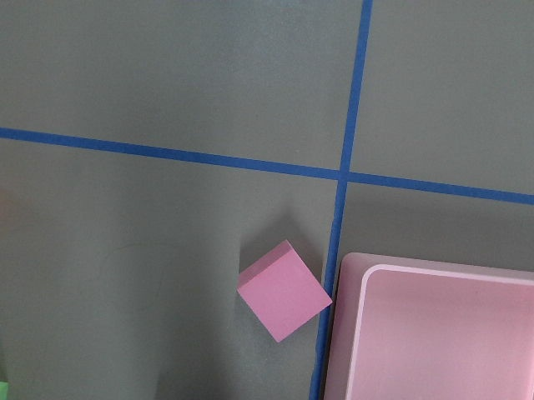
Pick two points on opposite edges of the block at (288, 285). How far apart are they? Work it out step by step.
Physical size ≈ 6.0 cm
Endpoints: (254, 312), (309, 270)
Apparent size = √((309 − 254)² + (312 − 270)²) = 69 px
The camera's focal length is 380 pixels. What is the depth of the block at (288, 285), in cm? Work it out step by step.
Distance from the camera = focal length × physical size / apparent size = 380 × 6.0 / 69 = 33.0 cm
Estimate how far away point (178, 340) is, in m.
0.395
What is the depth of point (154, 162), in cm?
38.3
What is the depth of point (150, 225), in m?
0.387
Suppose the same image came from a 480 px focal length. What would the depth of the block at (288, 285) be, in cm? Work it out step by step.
Distance from the camera = focal length × physical size / apparent size = 480 × 6.0 / 69 = 41.7 cm
